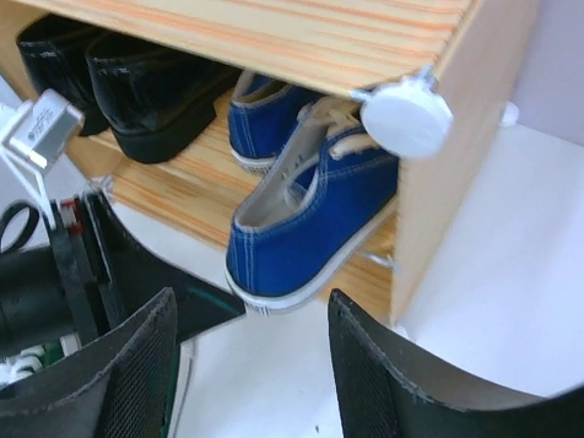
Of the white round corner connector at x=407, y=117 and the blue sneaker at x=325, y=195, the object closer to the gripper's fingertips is the white round corner connector.
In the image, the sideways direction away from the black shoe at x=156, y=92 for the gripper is right.
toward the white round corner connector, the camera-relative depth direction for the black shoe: closer
